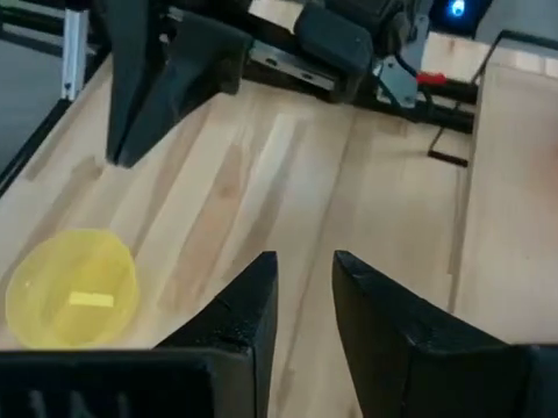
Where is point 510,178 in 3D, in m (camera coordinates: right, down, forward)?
(0.182, -0.024, 0.296)

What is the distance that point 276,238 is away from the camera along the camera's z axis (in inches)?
16.79

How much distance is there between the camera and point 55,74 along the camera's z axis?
0.55 m

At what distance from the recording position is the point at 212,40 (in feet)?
0.55

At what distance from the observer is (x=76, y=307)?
0.39 metres

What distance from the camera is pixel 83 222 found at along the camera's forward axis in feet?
1.41

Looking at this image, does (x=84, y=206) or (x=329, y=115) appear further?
(x=329, y=115)

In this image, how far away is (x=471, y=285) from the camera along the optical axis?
0.26 metres

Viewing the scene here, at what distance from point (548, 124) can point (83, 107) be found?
53.2 cm

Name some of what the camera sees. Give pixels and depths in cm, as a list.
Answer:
- yellow bowl (70, 303): 38.8 cm

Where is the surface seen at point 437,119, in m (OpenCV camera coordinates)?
(0.208, -0.118, 0.494)

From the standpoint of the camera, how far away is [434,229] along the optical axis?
1.425 ft

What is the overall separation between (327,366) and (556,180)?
10.01 inches

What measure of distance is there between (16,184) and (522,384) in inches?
21.10

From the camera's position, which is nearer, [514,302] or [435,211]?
[514,302]

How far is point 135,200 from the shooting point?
1.457ft

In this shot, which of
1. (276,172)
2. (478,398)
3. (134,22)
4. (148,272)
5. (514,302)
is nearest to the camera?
(478,398)

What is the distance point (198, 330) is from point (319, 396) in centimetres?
33.1
